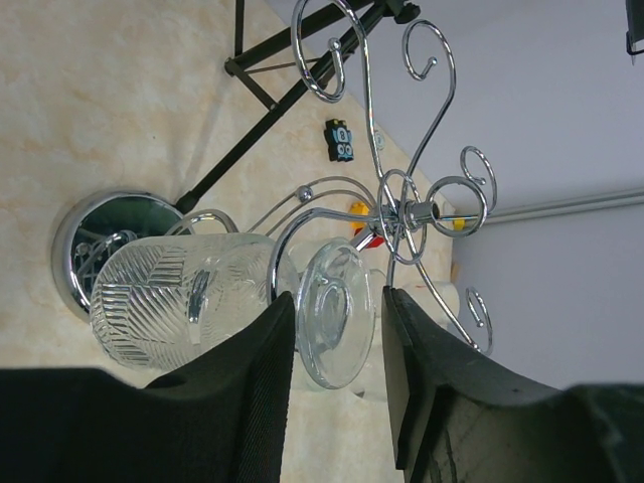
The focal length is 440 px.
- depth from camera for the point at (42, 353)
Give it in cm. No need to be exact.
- 39 centimetres
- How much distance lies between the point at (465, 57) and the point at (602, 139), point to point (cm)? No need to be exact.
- 34 centimetres
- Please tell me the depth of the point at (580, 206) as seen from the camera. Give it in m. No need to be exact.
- 0.97 metres
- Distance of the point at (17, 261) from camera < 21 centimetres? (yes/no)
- no
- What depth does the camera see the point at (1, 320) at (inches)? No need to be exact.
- 15 inches
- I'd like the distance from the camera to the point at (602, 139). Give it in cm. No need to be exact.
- 80 centimetres
